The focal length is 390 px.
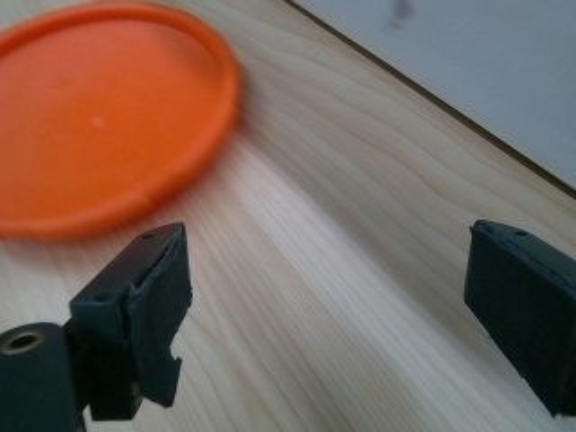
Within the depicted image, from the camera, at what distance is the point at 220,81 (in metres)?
0.20

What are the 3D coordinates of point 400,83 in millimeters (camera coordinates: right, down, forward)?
(58, -68, 201)

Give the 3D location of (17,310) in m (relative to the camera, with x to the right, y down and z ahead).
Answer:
(-0.107, 0.038, 0.156)

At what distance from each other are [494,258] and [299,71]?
0.16 meters

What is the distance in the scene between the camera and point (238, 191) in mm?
175

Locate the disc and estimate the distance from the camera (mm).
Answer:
(74, 117), 201 mm

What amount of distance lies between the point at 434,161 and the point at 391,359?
9.0cm

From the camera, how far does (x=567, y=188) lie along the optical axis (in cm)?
16.3

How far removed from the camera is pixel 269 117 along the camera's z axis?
19.5 cm

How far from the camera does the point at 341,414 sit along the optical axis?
0.13 meters

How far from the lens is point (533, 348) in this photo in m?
0.07

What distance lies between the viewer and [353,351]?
0.454 ft

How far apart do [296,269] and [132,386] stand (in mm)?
95

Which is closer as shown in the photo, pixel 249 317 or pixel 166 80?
pixel 249 317

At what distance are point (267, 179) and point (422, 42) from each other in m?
0.09

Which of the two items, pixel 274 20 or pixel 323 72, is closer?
pixel 323 72

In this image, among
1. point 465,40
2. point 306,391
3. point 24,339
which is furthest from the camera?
point 465,40

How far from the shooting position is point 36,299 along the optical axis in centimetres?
15.7
